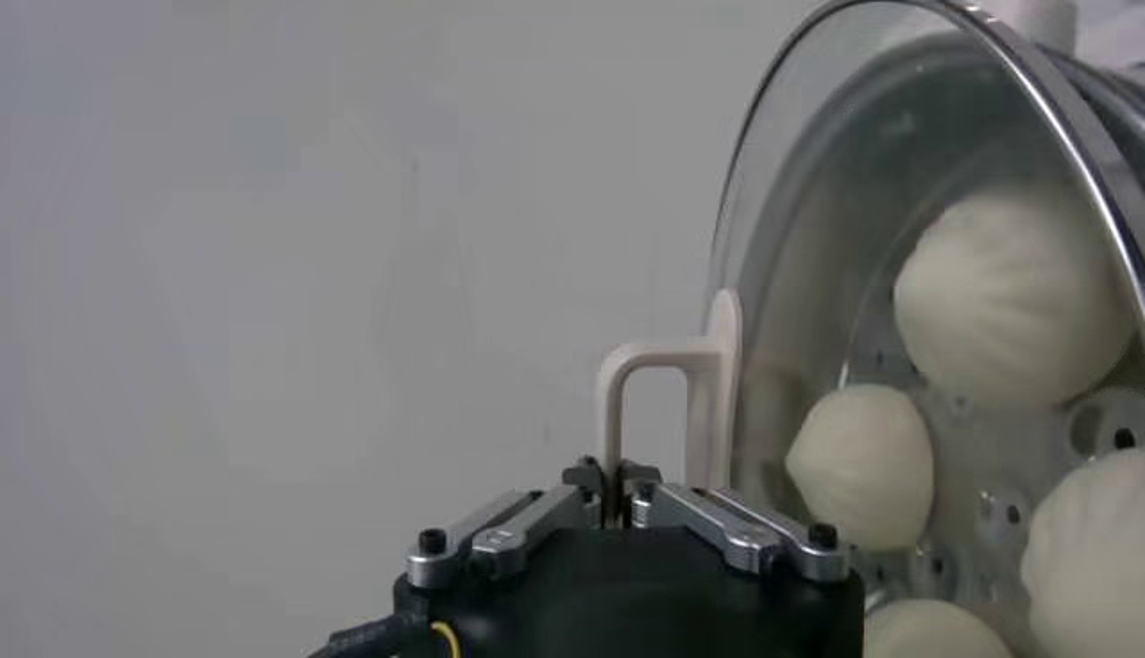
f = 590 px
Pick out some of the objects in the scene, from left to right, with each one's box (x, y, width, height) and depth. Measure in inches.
white steamed bun: [785, 384, 149, 167]; 10.4 in
white steamed bun: [895, 186, 236, 222]; 7.4 in
white steamed bun: [1022, 449, 123, 209]; 5.5 in

